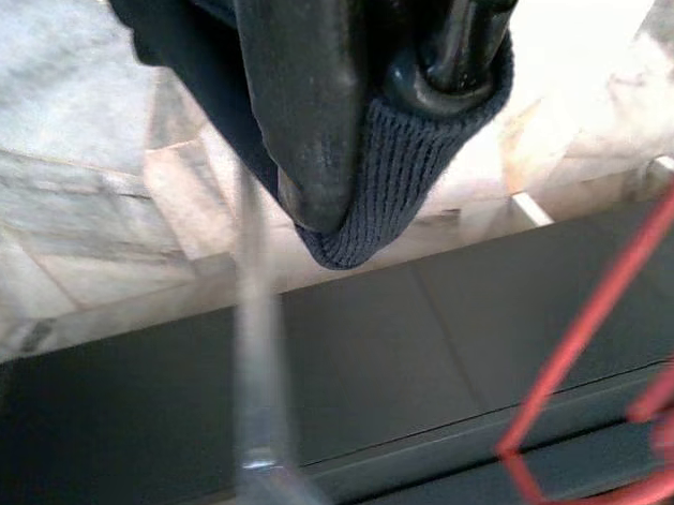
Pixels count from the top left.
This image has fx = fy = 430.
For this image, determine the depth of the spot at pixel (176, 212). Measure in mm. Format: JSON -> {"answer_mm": 844}
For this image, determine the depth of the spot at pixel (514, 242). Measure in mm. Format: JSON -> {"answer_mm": 795}
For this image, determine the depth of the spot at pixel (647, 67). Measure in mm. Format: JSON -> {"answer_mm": 875}
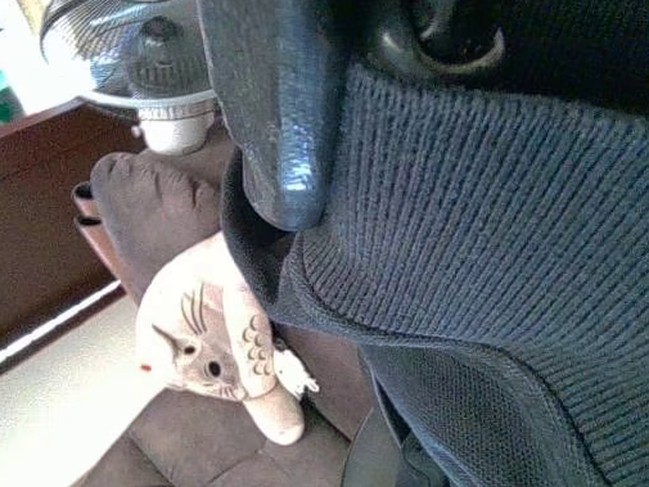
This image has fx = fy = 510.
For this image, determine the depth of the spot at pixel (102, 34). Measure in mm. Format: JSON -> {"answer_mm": 727}
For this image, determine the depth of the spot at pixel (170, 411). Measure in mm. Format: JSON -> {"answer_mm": 997}
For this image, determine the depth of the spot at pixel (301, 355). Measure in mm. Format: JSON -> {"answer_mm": 833}
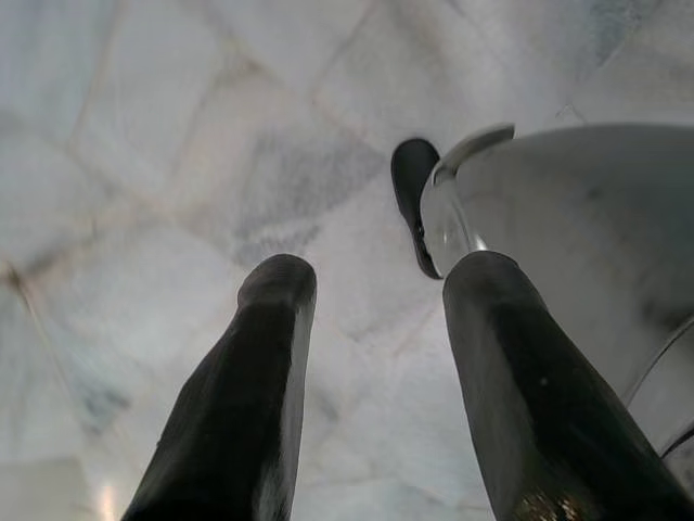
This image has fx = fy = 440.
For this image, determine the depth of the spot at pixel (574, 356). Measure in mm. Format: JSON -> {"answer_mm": 66}
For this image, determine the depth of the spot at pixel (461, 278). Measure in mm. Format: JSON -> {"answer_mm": 94}
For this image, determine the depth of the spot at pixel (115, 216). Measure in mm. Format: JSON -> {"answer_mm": 606}
